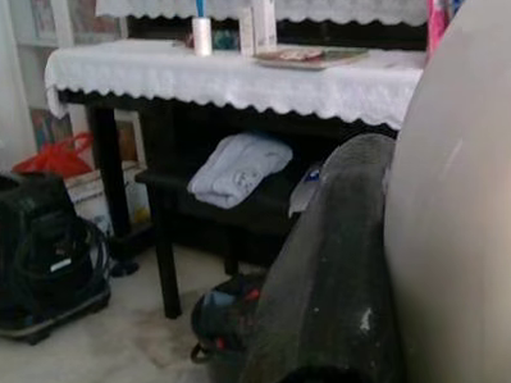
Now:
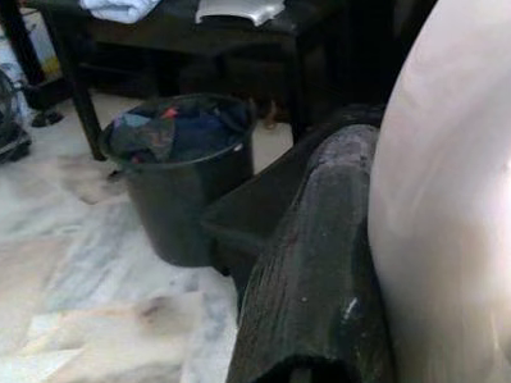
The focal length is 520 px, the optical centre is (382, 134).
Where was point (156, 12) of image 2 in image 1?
[251, 199]
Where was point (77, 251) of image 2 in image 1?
out of view
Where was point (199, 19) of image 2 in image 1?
[290, 215]
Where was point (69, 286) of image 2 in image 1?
out of view
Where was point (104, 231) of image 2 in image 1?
out of view
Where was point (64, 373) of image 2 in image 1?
out of view
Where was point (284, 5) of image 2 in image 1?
hidden
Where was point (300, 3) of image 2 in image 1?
hidden
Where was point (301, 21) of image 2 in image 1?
hidden
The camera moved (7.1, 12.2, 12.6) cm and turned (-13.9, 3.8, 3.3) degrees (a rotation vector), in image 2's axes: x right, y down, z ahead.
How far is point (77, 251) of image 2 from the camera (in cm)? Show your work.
Match in image 1: out of view, so can't triangulate
Depth: about 102.5 cm
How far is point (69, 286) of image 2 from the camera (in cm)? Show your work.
Match in image 1: out of view, so can't triangulate
Depth: about 95.1 cm
